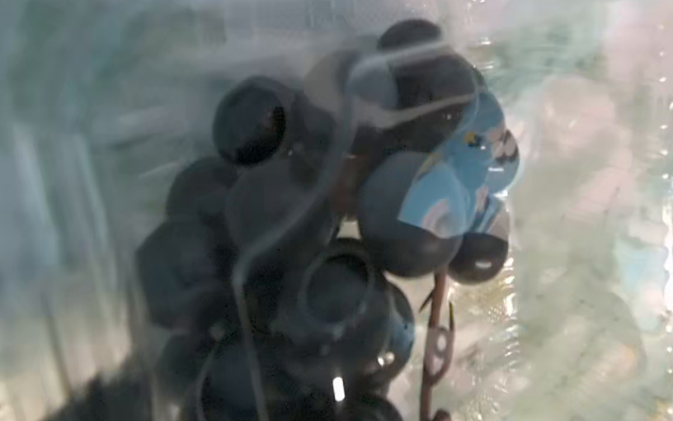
Question: The point at 20,349 is how far from the camera? Tell me briefly.
Answer: 13 cm from the camera.

Question: Is the point at 547,171 less than 10 cm away from where the picture was taken? True or false?
Answer: false

Question: From the camera's point of view, is the point at 77,419 or the point at 140,46 farther away? Answer in a sentence.
Answer: The more distant is the point at 140,46.

Question: I need to know: is the point at 470,14 nearer the camera than the point at 214,73 is? True or false?
Answer: false

Question: Work out how far the point at 78,379 is from the camera's viewpoint. Tell me briefly.
Answer: 14 cm, roughly.

Question: Judging from the image, how far is the point at 77,419 from the point at 140,46? Tell me briefly.
Answer: Estimated: 6 cm.

